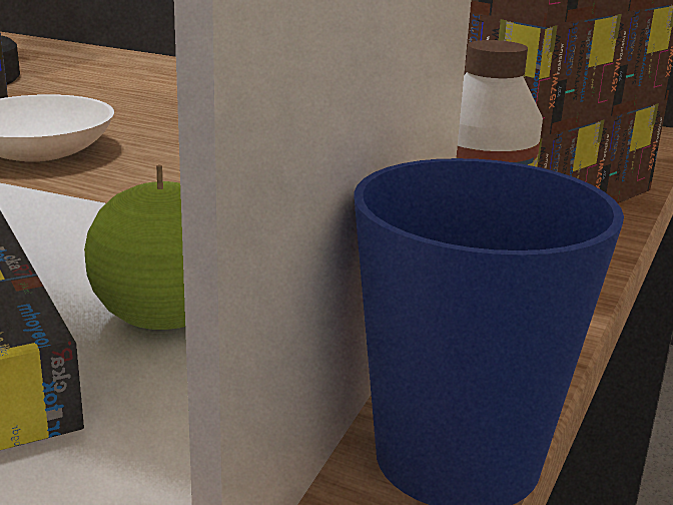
Operator: How much distance separates the camera from the surface at column 427, row 430, in cm? Number only.
Robot: 30.3
Operator: Could you check if the bowl near column 34, row 121 is closer to the camera than 30 centimeters? Reply YES or NO.
Robot: NO.
Operator: Camera-wise, the cup near column 476, row 318 or the surface at column 113, row 409, which is closer?
Robot: cup near column 476, row 318
Operator: What distance separates the bowl near column 34, row 121 from the cup near column 476, row 318, in cm? Number only.
Robot: 50.7
Operator: Given 30 centimeters, is the surface at column 199, row 316 nearer the camera than that? Reply YES or NO.
Robot: YES.
Operator: What depth would a depth sensor at the camera report for the surface at column 54, row 132, in cm? Number only.
Robot: 68.3
